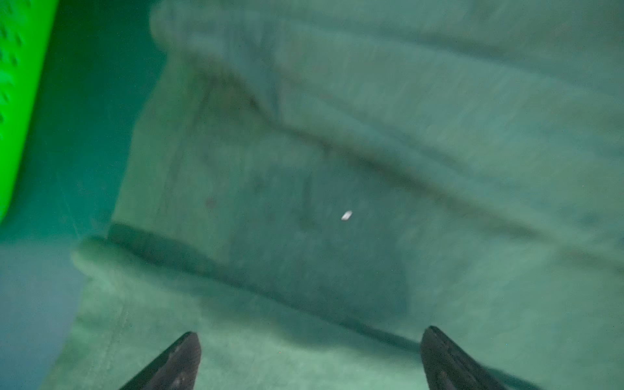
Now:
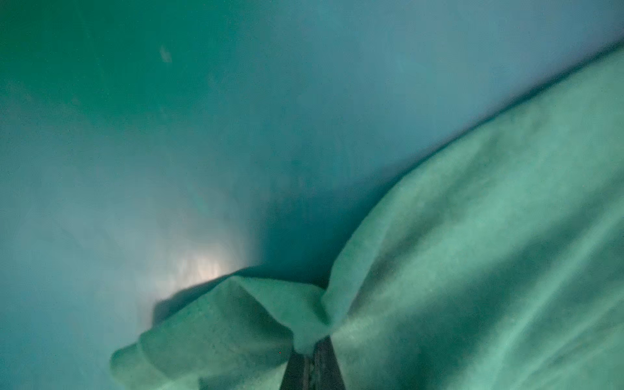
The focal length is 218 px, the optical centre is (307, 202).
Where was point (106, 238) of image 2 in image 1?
out of view
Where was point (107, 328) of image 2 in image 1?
out of view
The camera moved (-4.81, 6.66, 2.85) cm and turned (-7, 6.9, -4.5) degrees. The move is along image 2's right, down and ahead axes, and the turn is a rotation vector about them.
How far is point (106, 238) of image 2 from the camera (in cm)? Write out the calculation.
Match in image 1: out of view, so can't triangulate
Depth by eye ≈ 8.4 cm
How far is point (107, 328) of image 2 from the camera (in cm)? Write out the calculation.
Match in image 1: out of view, so can't triangulate
Depth by eye ≈ 9.0 cm
